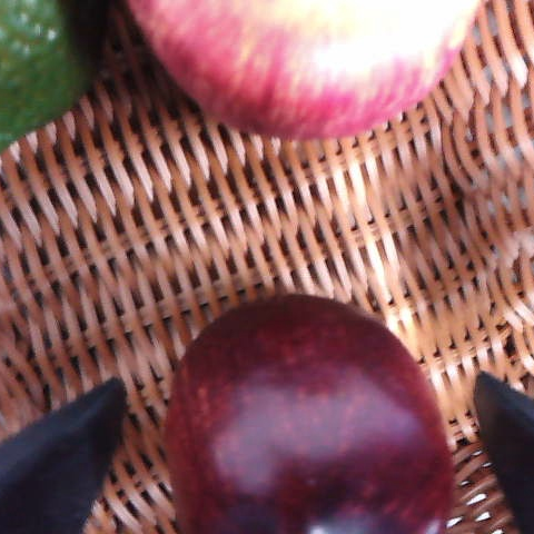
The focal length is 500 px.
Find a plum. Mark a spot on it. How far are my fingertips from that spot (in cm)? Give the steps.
Where the fingertips would meet: pixel (305, 389), depth ≈ 12.3 cm
Plum: pixel (309, 423), depth ≈ 9.0 cm
Forward = object depth - fingertip depth = 9.0 - 12.3 = -3.3 cm
Right of the fingertips ≈ 0.1 cm
Down from the fingertips ≈ -0.2 cm
Straight-line distance = sqrt(forward^2 + right^2 + down^2) = sqrt((-3.3)^2 + 0.1^2 + (-0.2)^2) = 3.3 cm
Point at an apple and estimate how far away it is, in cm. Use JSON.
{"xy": [304, 57], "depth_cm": 8.1}
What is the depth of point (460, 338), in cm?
15.4
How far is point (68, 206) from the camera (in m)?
0.137
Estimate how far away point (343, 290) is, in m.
0.149
